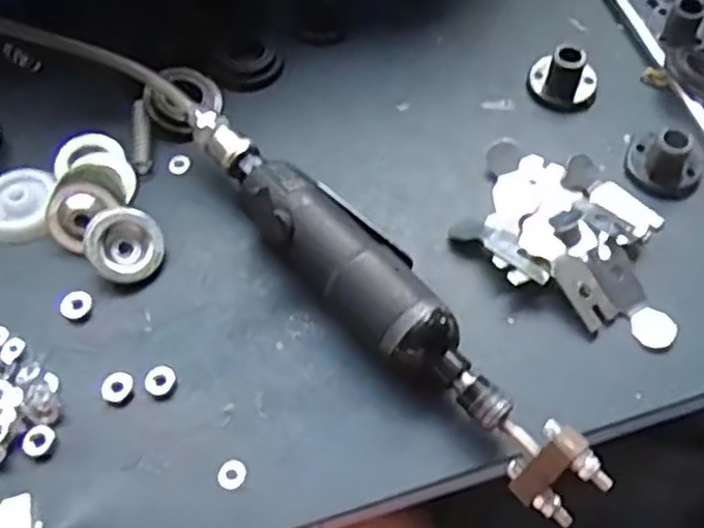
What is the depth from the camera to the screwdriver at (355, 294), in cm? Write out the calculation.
Opposite edges: (192, 106), (539, 453)
Physical span across the view ≈ 25.2 cm
Span in the image = √((539 - 192)² + (453 - 106)²) = 491 px
Focal length ≈ 740 px
Distance = focal length · physical span / span in the image = 740 · 25.2 / 491 = 38.0 cm
